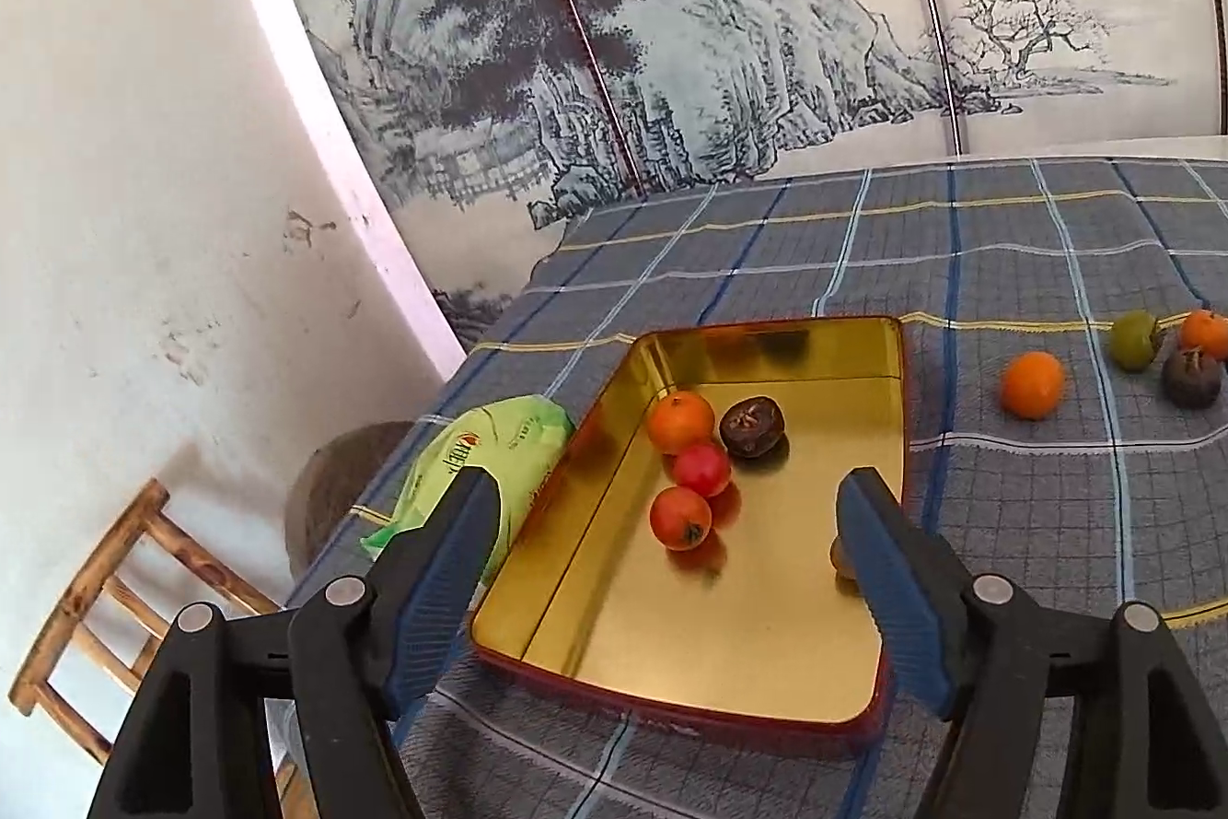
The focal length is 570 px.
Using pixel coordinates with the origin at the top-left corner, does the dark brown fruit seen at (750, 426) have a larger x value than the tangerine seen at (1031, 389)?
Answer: No
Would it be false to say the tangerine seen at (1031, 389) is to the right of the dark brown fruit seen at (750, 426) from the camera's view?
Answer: No
